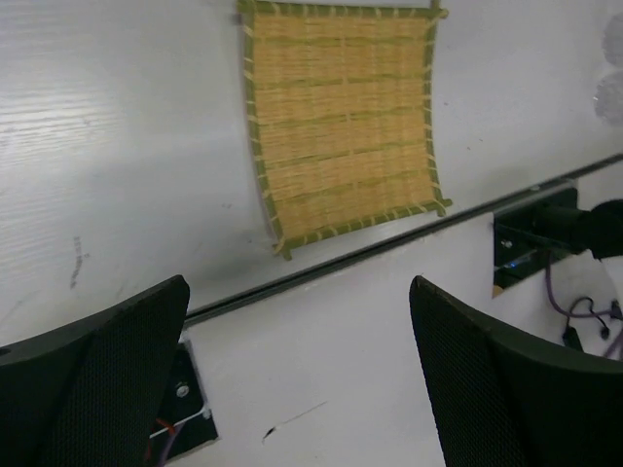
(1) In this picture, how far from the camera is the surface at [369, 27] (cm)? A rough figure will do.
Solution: 36 cm or so.
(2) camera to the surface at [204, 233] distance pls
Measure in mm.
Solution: About 328 mm.
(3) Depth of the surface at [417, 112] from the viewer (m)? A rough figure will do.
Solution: 0.41 m, roughly.
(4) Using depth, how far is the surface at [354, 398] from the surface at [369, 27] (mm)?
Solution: Just about 401 mm.
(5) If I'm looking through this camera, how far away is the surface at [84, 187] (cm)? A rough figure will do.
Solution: The camera is 28 cm from the surface at [84, 187].
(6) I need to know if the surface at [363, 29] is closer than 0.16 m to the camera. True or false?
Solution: false
